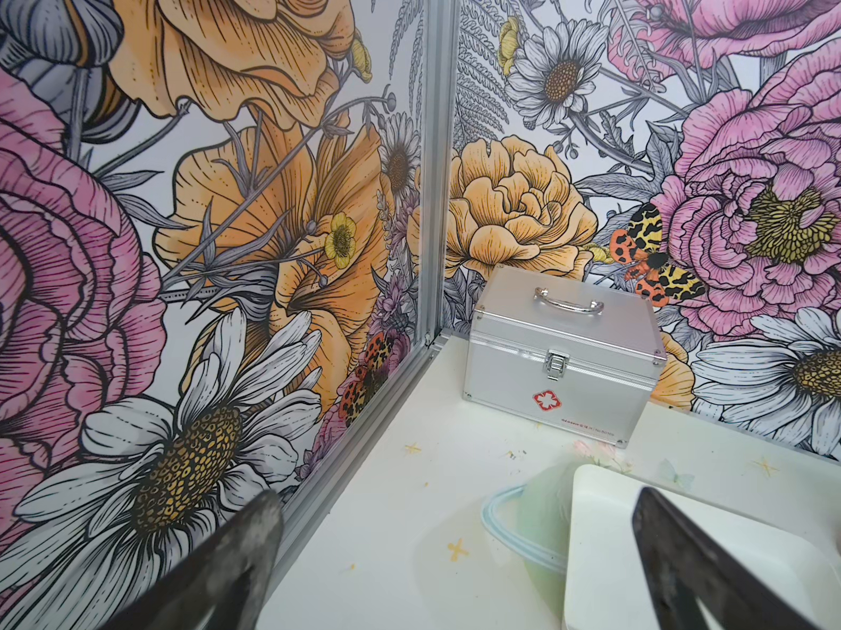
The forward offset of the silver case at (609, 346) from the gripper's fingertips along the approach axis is 12.8 inches.
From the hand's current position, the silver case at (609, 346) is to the right.
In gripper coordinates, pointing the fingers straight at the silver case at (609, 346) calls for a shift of 7.4 inches to the right and 6.3 inches down.
